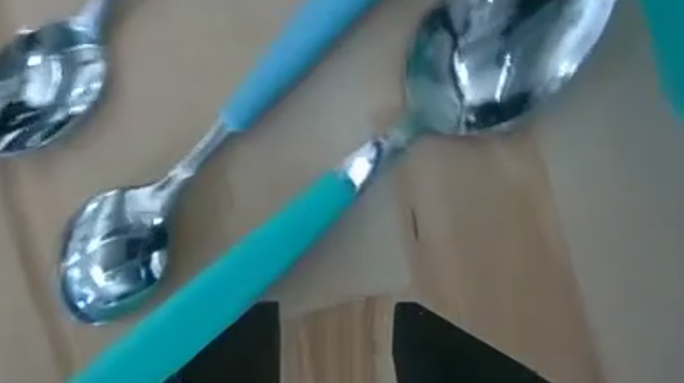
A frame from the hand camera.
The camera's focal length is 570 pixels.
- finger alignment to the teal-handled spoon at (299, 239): left: 0.7 cm / up: 0.3 cm
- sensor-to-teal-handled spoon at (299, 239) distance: 14.4 cm
